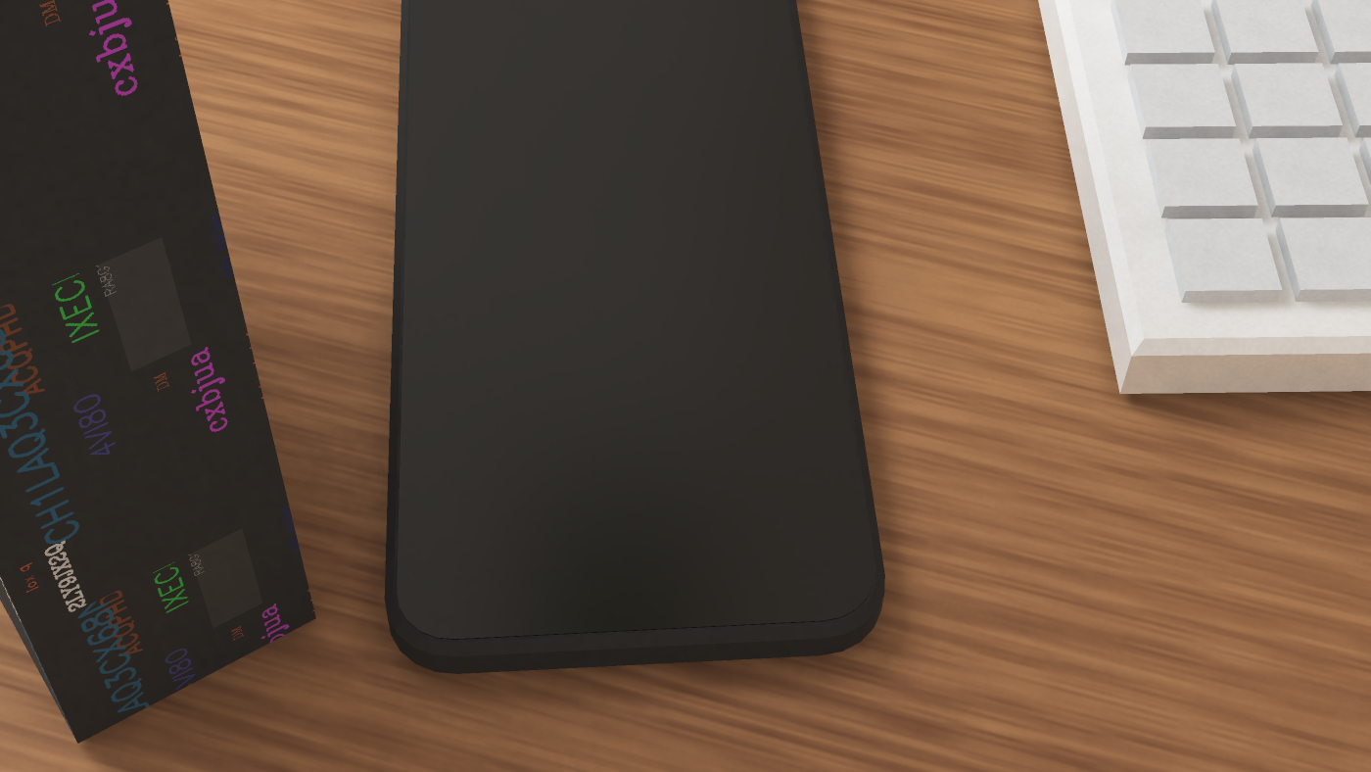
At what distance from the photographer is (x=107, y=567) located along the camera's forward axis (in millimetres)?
266

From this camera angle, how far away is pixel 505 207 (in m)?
0.347

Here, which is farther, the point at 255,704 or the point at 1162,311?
the point at 1162,311

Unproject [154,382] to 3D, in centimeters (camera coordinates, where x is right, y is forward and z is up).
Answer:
(-6.6, 24.7, 0.0)

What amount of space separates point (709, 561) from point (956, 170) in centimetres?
10.3

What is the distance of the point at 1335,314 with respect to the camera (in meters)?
0.328

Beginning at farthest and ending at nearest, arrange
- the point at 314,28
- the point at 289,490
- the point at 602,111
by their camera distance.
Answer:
1. the point at 314,28
2. the point at 602,111
3. the point at 289,490

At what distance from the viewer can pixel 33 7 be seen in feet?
0.653

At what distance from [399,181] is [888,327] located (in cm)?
9.0

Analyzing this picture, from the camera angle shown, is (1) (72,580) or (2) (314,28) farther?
(2) (314,28)

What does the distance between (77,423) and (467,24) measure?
0.155 metres

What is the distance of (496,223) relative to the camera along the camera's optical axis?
0.345 meters

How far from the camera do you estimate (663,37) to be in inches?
14.77

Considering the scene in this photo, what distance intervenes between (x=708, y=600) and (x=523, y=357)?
0.181 ft

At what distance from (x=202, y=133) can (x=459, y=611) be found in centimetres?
12.1

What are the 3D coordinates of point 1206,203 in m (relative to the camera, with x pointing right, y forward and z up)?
(0.089, 0.339, 0.031)

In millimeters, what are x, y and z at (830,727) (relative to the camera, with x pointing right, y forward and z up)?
(21, 295, -50)

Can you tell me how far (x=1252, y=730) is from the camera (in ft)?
0.971

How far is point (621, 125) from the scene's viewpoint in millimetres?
360

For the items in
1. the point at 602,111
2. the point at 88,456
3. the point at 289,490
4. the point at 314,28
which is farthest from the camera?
the point at 314,28

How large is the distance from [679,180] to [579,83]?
0.031 meters

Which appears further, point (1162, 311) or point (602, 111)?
point (602, 111)

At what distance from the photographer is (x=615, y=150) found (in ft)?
1.169
